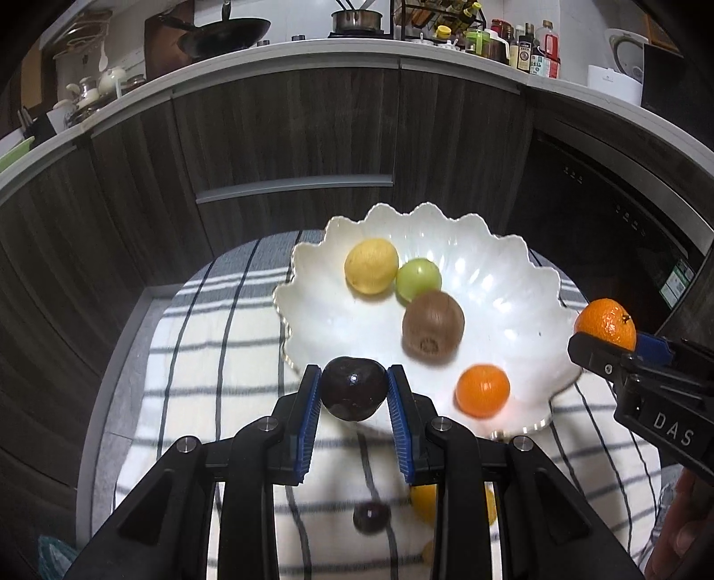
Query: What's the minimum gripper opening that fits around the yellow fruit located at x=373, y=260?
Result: 5.5 centimeters
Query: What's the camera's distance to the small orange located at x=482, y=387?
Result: 18.5 centimeters
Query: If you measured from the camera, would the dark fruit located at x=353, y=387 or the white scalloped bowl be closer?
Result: the dark fruit
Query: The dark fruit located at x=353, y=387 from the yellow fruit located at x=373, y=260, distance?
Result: 18.0 centimeters
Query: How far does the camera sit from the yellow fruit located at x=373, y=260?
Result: 26.7 centimeters
